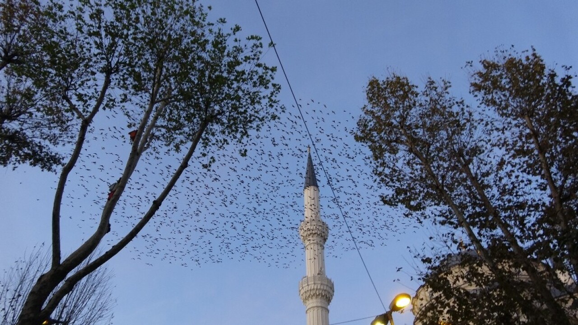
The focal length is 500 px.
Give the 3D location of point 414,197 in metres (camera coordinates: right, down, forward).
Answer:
(2.92, 0.82, 11.62)

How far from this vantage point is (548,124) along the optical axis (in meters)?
10.8

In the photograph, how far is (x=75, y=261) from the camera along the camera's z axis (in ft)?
23.3

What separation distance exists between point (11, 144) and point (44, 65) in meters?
2.78

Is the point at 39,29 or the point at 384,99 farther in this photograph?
the point at 384,99

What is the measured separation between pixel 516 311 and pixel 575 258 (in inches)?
53.9

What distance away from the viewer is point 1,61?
1158 centimetres

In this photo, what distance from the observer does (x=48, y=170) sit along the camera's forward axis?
12.1 meters

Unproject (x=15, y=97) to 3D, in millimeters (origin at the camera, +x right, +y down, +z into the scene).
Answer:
(-6253, -1485, 11391)

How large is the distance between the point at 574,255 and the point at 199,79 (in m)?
7.52

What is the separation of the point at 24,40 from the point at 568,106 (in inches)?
482

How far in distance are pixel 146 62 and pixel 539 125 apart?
851cm

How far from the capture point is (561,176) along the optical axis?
9984 mm

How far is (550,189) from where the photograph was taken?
994 cm

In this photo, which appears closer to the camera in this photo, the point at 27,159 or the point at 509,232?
the point at 509,232

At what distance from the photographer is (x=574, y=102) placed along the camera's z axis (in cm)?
1071

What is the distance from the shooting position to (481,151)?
11.4 meters

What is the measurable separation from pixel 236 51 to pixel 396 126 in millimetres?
4251

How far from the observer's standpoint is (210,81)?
10211 millimetres

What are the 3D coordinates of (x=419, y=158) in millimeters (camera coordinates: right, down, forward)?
(2999, -93, 11445)
